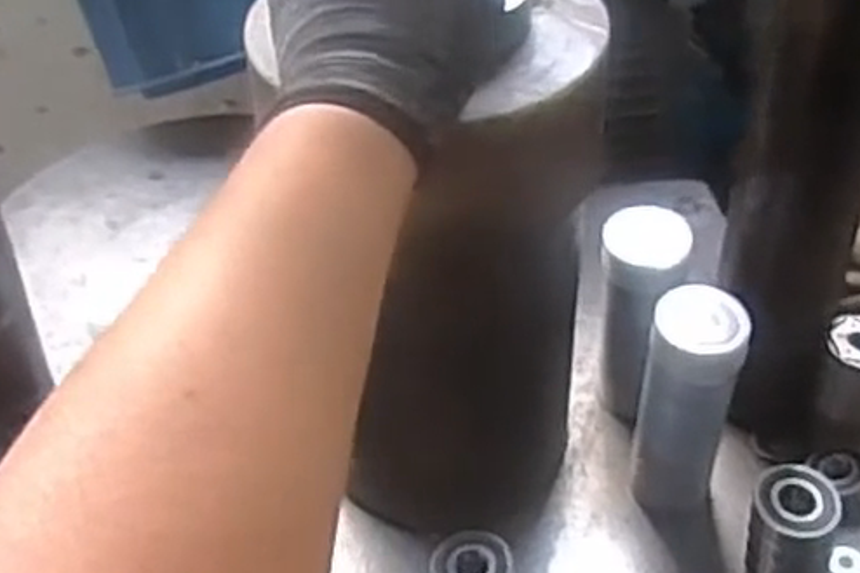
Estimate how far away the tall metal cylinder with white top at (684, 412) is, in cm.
55.3
